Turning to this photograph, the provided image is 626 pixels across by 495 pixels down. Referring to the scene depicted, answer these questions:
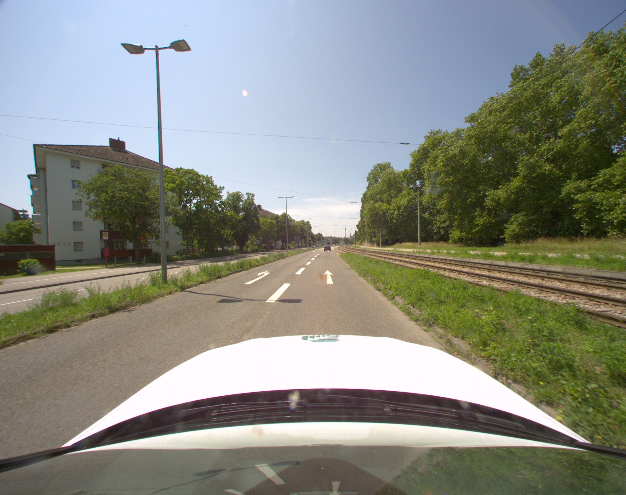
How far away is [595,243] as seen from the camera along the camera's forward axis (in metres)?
14.9

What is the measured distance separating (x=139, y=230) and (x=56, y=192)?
14540 mm

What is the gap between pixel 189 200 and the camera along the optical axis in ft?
107

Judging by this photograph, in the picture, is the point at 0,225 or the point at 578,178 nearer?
the point at 578,178

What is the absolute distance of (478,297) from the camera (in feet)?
16.2

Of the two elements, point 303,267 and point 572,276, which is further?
point 303,267

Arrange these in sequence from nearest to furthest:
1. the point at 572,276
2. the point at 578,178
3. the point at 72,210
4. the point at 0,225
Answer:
the point at 572,276 < the point at 578,178 < the point at 72,210 < the point at 0,225

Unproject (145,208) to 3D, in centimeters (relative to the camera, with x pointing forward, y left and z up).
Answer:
(2469, 1813, 391)

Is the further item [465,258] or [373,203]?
[373,203]

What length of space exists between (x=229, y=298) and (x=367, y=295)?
4142 millimetres

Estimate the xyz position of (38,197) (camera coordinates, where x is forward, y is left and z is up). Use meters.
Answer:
(40.63, 48.39, 8.32)

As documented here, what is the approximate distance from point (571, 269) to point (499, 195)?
78.4 ft

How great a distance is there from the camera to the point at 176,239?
39.4 metres

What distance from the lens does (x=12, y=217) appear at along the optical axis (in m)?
51.4

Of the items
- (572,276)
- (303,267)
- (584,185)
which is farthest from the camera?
(584,185)

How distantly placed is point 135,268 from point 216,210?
690 inches

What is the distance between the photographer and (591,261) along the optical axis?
9979 millimetres

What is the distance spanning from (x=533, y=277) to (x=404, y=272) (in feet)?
15.3

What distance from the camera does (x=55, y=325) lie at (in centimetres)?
437

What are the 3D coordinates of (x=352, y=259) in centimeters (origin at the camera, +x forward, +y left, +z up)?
(1865, -276, -108)

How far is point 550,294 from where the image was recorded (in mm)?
6269

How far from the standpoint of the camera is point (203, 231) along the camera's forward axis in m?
35.4

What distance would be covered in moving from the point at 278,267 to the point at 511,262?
1355cm
